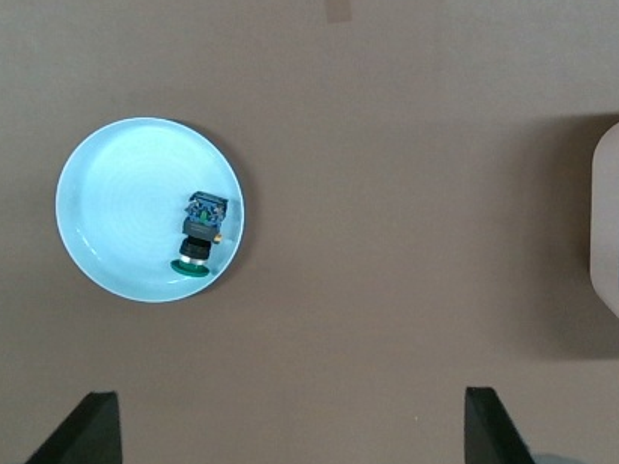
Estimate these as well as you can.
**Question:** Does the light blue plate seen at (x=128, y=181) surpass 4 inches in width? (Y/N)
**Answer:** Y.

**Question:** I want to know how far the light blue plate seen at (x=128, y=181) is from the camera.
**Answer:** 57.8 centimeters.

